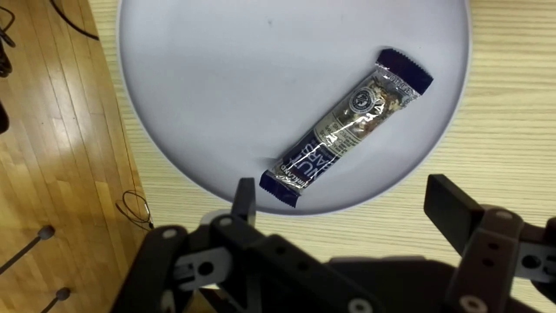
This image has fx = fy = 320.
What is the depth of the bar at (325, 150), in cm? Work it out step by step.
Actual size ≈ 16.0 cm
Endpoints: (278, 199), (412, 61)
Size in the image = sqrt((412 - 278)^2 + (199 - 61)^2) = 192 px
Distance = focal length * actual size / size in the image = 320 * 16.0 / 192 = 26.7 cm
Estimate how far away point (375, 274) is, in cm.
8.9
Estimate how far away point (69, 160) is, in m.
1.301
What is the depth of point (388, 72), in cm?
23.2
